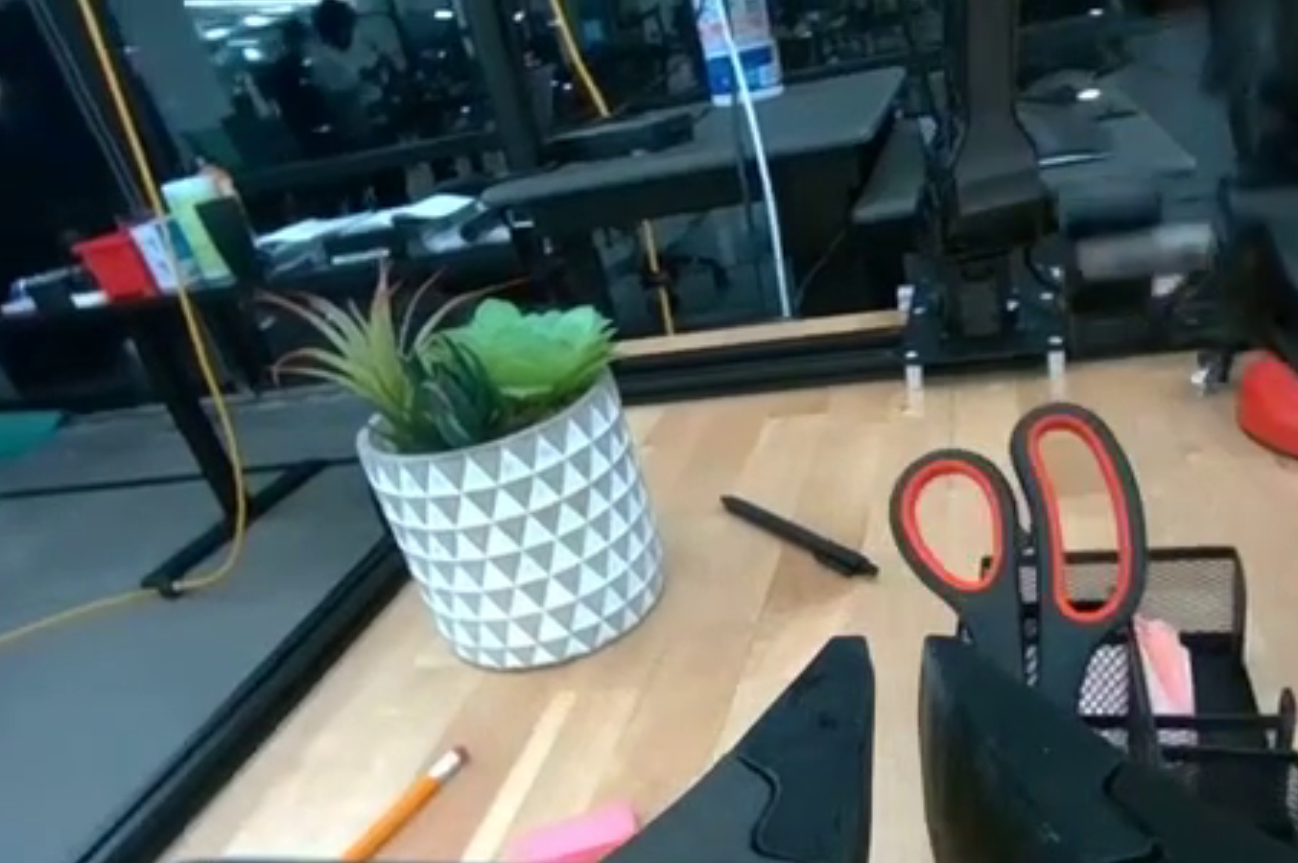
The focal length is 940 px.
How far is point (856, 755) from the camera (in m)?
0.075
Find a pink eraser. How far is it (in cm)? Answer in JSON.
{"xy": [574, 841], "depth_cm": 36.7}
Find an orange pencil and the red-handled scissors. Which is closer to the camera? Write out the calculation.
Orange pencil: pixel (447, 766), depth ≈ 41.8 cm
Red-handled scissors: pixel (977, 594), depth ≈ 28.0 cm
Compare the depths: 28.0 < 41.8
Answer: red-handled scissors
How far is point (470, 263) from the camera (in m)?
1.854
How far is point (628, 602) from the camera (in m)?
0.489
